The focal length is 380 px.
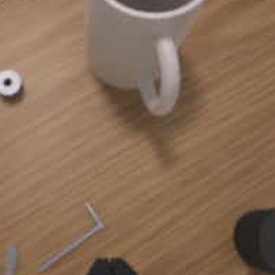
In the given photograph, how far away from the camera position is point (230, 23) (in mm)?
314

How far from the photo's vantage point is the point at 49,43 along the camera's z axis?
0.943ft

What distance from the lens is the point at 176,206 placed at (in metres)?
0.275

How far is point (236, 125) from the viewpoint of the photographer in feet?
0.967
